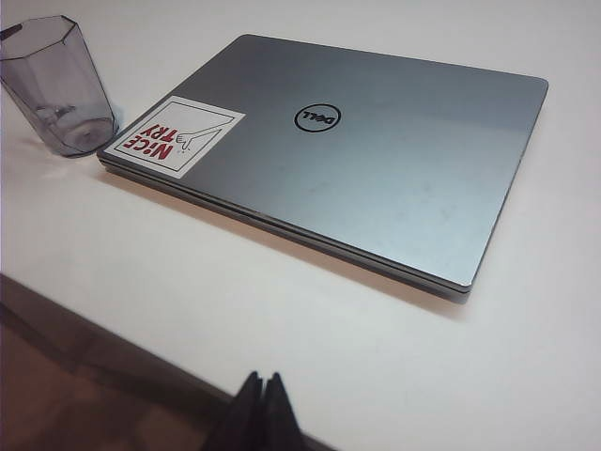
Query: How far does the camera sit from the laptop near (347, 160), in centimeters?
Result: Around 32.4 cm.
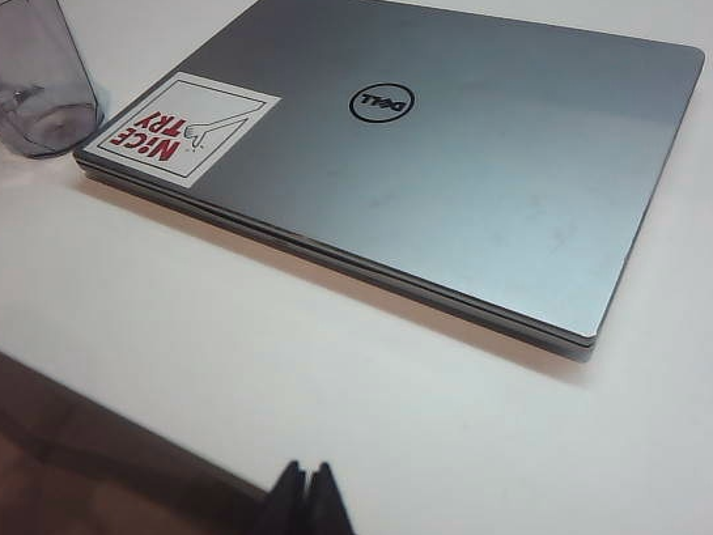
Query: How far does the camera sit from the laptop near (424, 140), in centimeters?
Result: Around 33.3 cm.
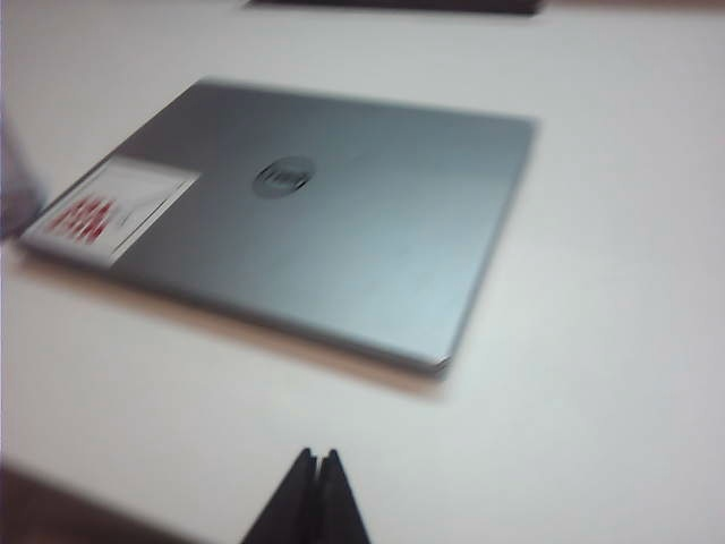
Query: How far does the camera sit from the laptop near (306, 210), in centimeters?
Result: Around 34.9 cm.
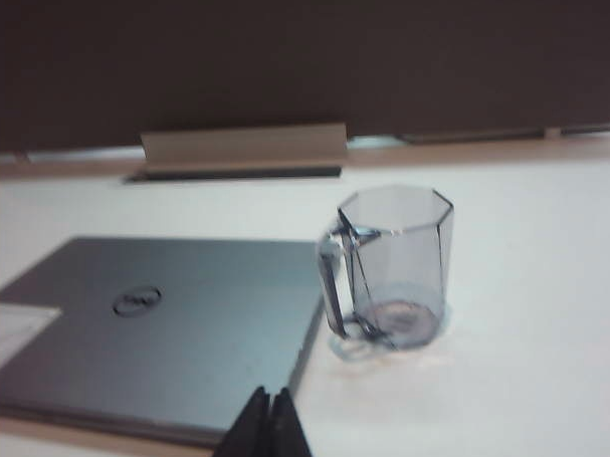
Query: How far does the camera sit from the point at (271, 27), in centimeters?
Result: Around 69.3 cm.
